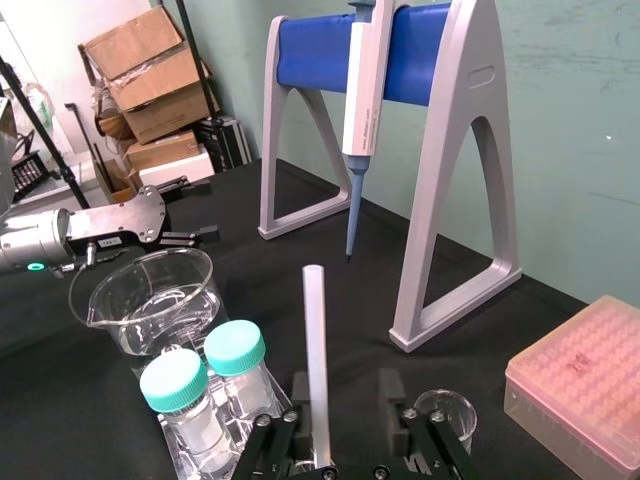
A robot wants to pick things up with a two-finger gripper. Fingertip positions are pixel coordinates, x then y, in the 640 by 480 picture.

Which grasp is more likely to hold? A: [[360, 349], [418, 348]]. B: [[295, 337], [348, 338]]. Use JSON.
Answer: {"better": "B", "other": "misses"}

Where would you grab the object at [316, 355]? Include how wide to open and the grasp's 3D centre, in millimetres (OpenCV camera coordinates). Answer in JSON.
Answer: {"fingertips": [[282, 349], [357, 349]], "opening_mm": 30, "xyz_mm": [-2, 40, 154]}

